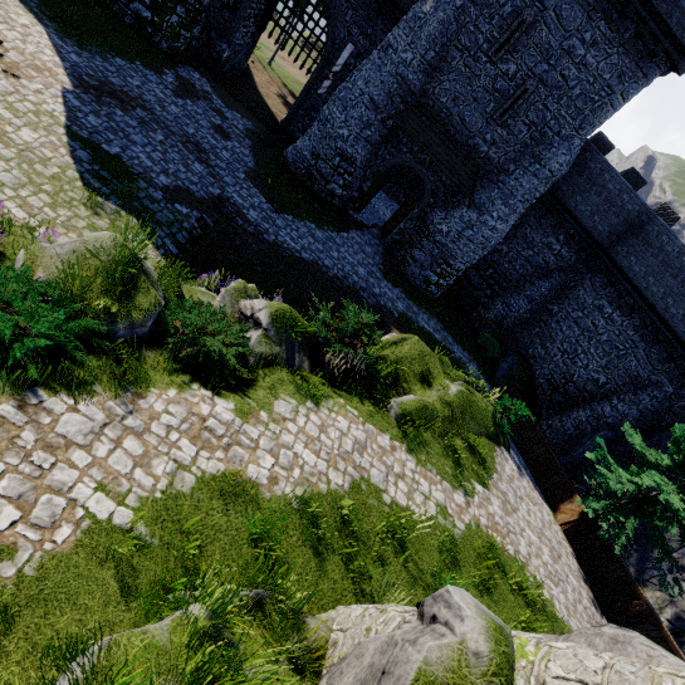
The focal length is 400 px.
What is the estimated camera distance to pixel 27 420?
16.4ft

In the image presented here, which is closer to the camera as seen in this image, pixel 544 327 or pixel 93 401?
pixel 93 401

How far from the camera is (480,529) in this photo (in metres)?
10.7

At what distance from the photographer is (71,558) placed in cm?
450

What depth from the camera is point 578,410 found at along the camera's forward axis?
2183cm

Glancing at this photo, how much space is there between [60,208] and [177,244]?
322cm

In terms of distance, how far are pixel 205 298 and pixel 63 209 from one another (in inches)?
179

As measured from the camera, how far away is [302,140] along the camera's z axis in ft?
72.6

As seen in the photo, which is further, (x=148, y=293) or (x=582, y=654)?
(x=148, y=293)

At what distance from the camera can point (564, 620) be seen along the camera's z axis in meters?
11.1

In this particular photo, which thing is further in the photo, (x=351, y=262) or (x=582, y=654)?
(x=351, y=262)

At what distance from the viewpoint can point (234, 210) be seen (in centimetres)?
1617

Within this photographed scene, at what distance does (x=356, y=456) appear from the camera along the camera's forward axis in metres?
9.07

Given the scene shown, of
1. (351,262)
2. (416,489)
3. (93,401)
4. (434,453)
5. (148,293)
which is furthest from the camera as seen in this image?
(351,262)

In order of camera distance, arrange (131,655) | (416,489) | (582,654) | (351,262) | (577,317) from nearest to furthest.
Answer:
(131,655) < (582,654) < (416,489) < (351,262) < (577,317)

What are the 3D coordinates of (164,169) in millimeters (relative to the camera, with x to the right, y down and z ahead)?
(-6433, -6195, 14241)

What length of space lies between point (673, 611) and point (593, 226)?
18530mm

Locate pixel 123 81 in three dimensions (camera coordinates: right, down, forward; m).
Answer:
(-8.98, -10.66, 16.26)

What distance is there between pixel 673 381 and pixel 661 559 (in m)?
8.82

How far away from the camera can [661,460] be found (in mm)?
15335

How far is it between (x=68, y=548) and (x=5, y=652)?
1045mm

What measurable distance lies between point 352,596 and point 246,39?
3019cm

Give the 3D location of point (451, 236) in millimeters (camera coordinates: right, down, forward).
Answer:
(5970, -5808, 22879)
